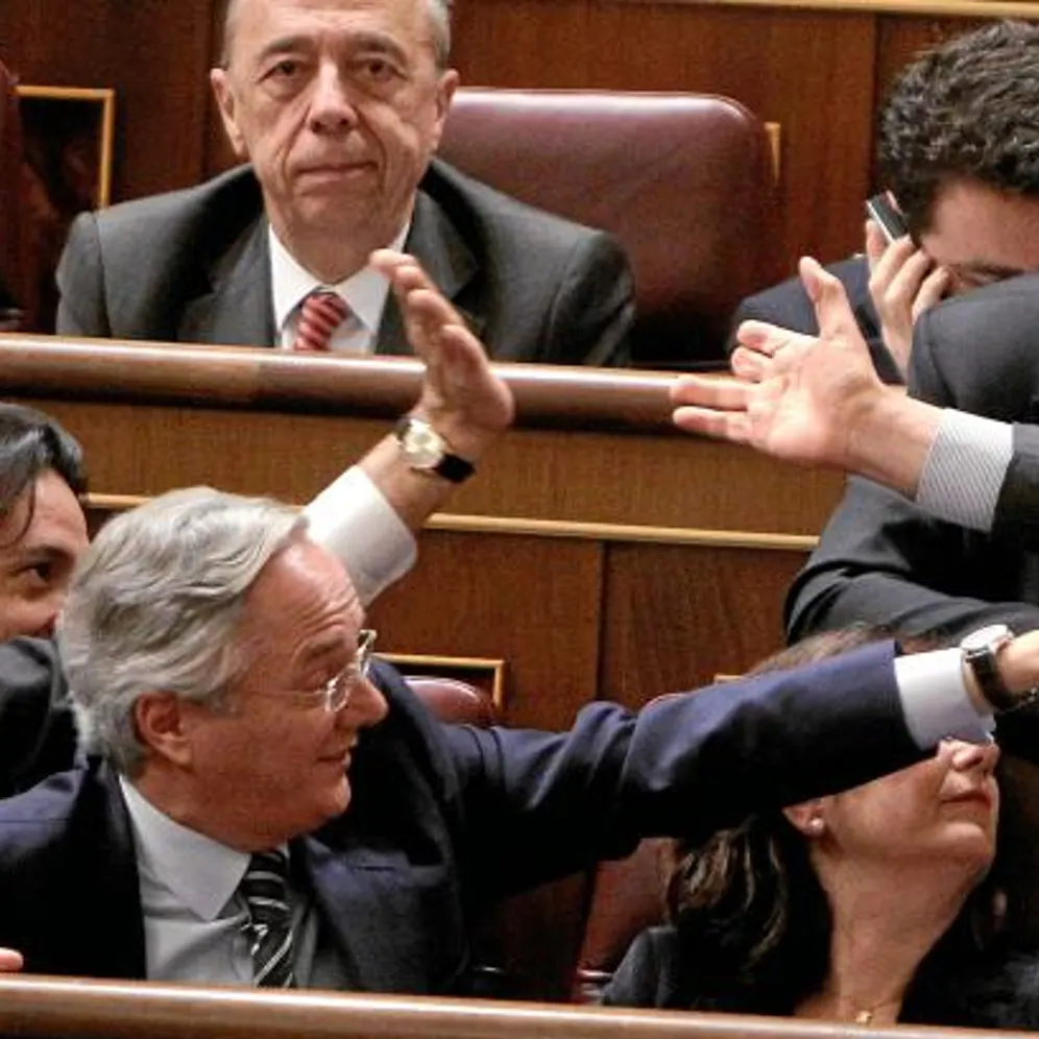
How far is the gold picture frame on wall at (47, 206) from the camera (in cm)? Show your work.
Opposite edges: (53, 86), (53, 329)
Actual size ~ 19.5 cm
Apparent size = 329 - 86 = 243 px
Focal length ~ 12500 px
Depth = focal length * actual size / apparent size = 12500 * 19.5 / 243 = 1003.1 cm
